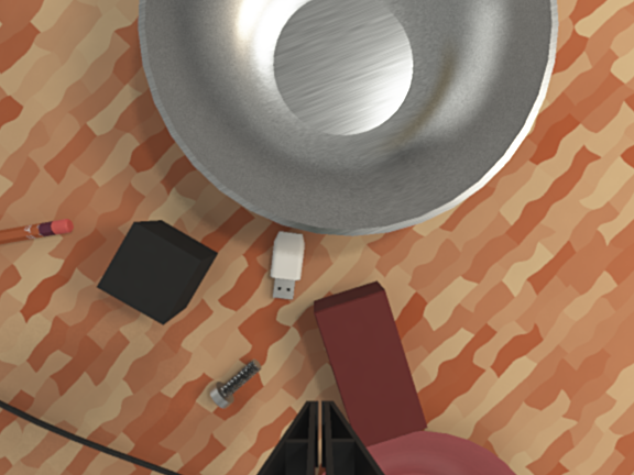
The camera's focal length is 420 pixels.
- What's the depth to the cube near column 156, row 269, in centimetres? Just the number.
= 21.7
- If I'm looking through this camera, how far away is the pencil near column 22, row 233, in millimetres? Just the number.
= 247
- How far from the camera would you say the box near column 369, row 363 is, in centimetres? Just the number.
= 22.8
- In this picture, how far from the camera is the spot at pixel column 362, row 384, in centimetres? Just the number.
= 22.9
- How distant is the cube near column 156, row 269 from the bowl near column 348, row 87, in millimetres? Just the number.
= 146
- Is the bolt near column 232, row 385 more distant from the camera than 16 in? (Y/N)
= N
